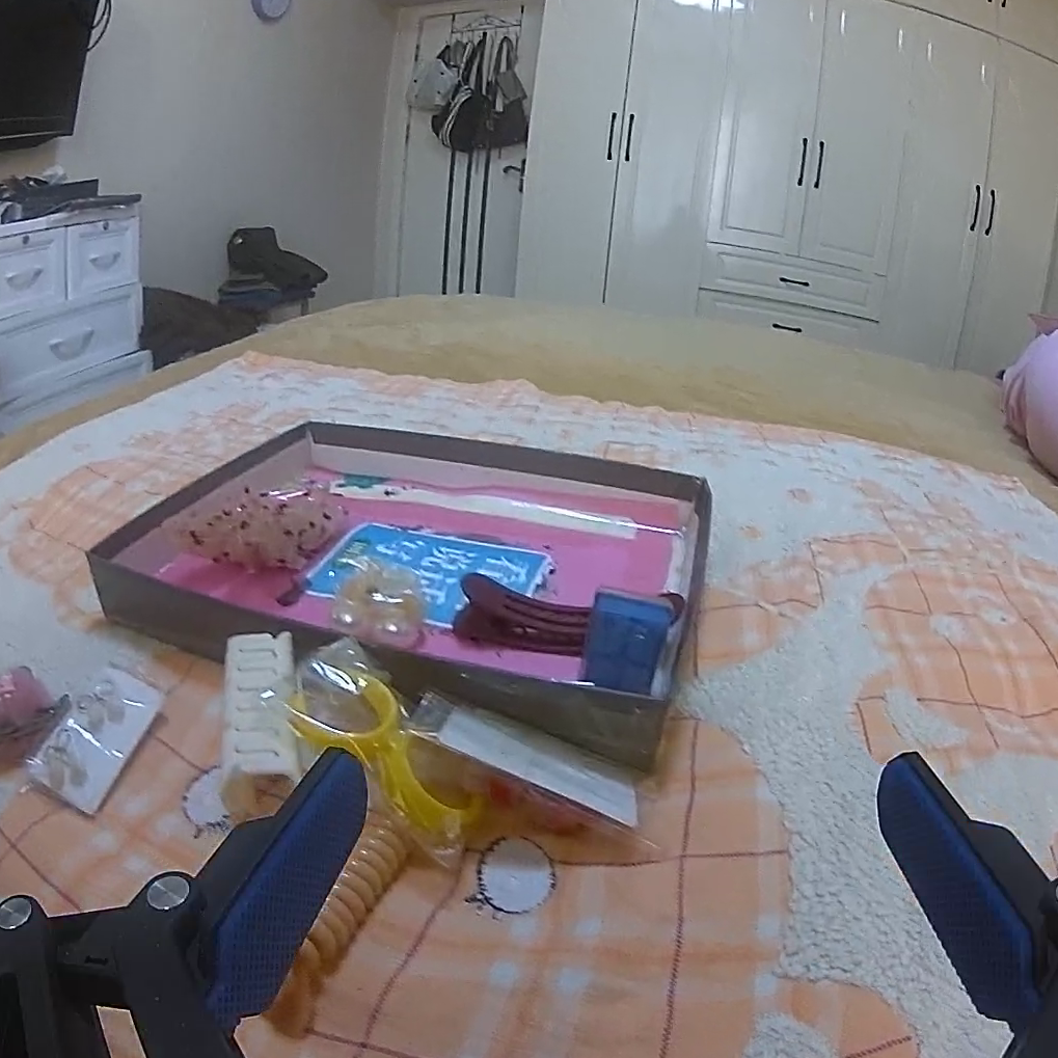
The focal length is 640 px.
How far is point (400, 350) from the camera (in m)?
0.856
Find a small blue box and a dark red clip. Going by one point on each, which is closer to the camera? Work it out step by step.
Small blue box: pixel (622, 643), depth ≈ 25.1 cm
Dark red clip: pixel (523, 615), depth ≈ 29.4 cm
Compare the depths: 25.1 < 29.4
Closer to the camera: small blue box
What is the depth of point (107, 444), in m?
0.451
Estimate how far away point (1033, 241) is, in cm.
209.6
